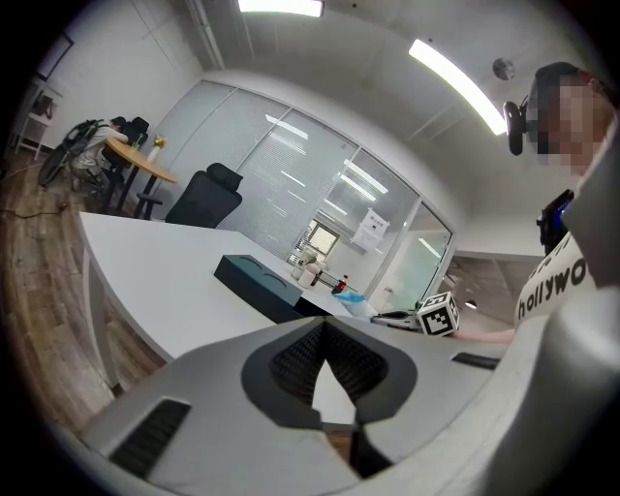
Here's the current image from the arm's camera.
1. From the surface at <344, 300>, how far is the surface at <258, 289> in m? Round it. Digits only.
0.2
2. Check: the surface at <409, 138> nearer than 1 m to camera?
no
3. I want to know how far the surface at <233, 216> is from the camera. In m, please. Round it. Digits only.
1.6
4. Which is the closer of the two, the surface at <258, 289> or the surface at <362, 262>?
surface at <258, 289>
